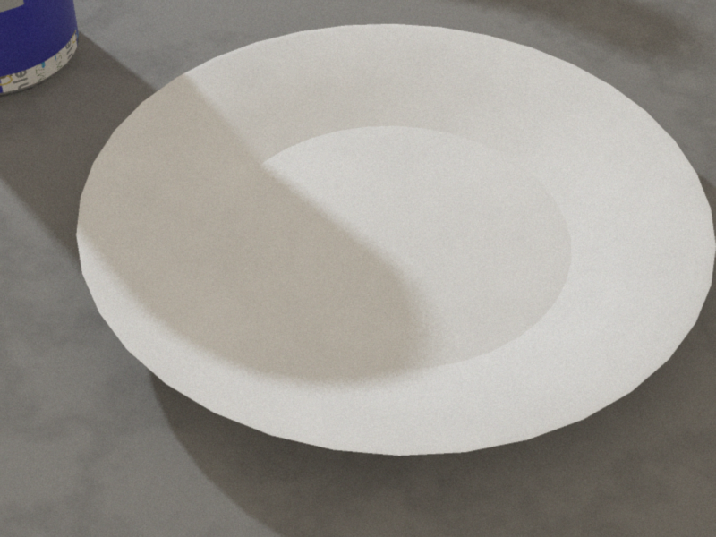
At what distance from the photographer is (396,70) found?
55.3cm

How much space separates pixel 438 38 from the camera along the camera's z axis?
22.01 inches

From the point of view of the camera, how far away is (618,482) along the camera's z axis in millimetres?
420

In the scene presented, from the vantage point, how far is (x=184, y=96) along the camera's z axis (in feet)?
1.74

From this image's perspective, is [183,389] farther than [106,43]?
No

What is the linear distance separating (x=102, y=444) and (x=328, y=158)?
6.15 inches

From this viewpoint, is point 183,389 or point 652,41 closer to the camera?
point 183,389

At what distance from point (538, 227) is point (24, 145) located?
8.18 inches

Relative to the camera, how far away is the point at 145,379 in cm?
44.7

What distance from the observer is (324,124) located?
53.8cm

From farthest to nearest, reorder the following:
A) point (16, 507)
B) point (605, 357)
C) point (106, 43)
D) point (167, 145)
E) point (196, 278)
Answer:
point (106, 43)
point (167, 145)
point (196, 278)
point (605, 357)
point (16, 507)

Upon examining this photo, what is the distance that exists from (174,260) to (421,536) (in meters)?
0.14

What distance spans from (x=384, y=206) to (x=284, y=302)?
0.207 ft

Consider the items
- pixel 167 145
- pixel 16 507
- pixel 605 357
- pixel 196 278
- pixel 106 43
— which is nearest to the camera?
pixel 16 507

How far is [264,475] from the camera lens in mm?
420

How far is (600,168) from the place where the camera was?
51.2cm

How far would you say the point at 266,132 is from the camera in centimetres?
53.1

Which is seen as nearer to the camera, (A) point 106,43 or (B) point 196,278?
(B) point 196,278

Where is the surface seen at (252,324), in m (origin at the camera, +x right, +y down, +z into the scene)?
(-0.036, 0.019, 0.459)

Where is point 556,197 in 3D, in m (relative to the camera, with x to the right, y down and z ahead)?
(0.076, -0.027, 0.510)

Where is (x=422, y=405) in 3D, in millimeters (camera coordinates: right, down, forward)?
(21, 44, 425)

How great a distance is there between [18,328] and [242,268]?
81 mm
